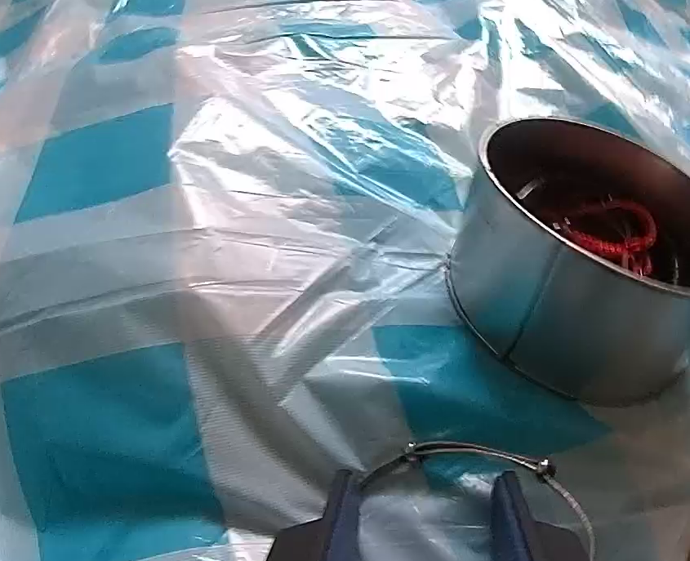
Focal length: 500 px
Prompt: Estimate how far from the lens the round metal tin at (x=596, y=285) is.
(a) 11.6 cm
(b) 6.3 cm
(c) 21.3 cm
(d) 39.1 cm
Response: a

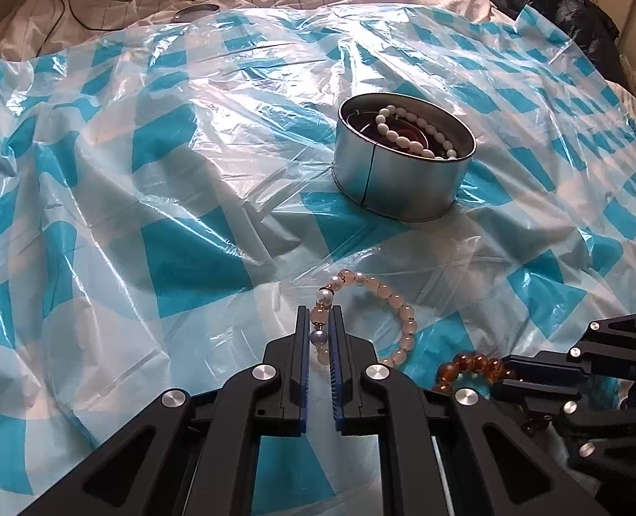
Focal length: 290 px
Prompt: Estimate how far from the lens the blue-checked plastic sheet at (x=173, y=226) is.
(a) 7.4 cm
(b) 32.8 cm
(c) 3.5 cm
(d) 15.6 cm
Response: d

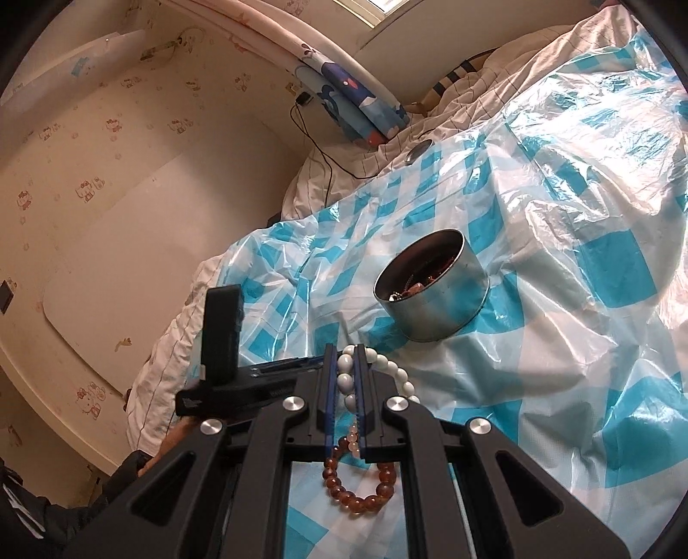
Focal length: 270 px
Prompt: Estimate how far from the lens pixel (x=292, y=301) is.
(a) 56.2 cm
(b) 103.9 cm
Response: a

